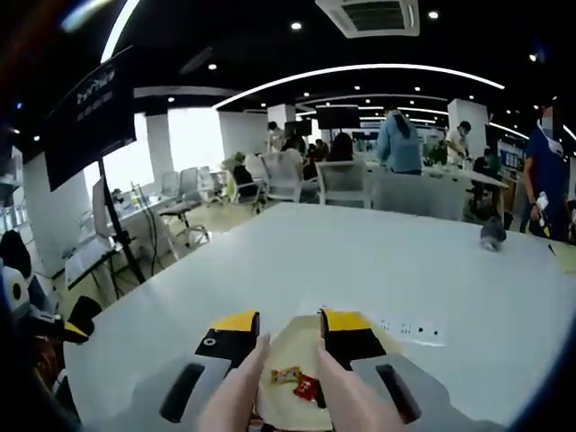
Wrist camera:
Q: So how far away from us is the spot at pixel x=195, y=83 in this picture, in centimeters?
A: 283.4 cm
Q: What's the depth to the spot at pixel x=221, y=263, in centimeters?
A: 53.0 cm
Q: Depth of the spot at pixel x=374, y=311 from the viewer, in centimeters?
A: 31.2 cm
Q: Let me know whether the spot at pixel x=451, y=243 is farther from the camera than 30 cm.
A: yes
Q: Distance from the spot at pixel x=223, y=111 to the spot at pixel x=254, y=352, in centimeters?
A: 629.8 cm
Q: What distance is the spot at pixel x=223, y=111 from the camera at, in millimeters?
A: 4870 mm
